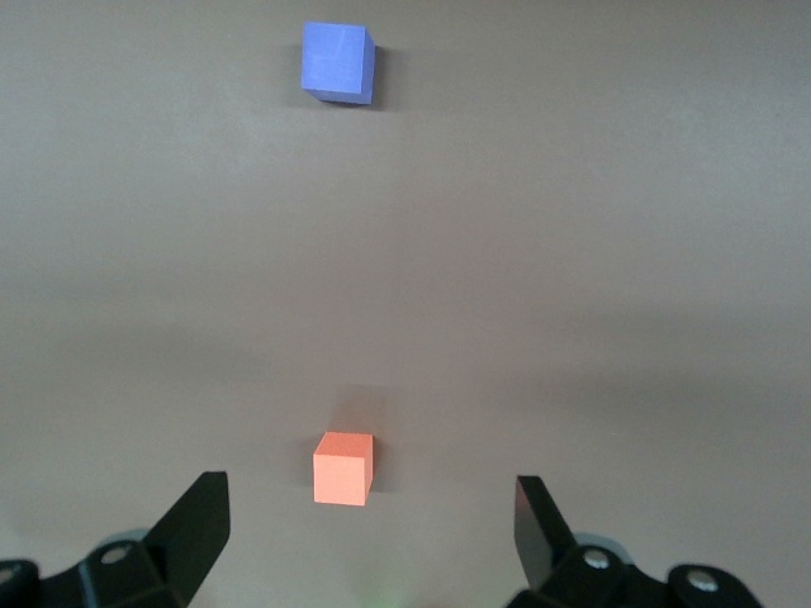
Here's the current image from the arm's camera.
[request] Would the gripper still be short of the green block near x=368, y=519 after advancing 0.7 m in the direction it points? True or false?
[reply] I can't tell, because I don't see any green block.
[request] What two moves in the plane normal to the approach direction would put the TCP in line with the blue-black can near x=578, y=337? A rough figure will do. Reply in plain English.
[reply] This image doesn't seem to have a blue-black can in it.
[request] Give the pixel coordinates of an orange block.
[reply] x=342, y=466
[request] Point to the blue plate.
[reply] I can't tell, because I don't see any blue plate.
